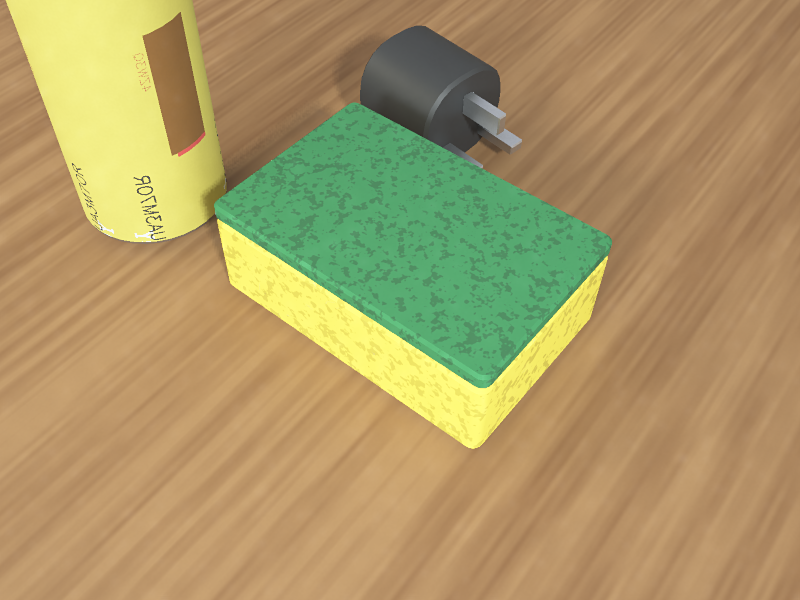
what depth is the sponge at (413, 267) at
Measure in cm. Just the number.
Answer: 25.7
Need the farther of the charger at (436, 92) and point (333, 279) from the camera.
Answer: charger at (436, 92)
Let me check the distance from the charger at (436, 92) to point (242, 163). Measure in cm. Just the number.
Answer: 8.4
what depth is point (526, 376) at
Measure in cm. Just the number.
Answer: 26.3
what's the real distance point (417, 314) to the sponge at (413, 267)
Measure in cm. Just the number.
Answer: 1.8
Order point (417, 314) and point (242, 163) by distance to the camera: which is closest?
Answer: point (417, 314)
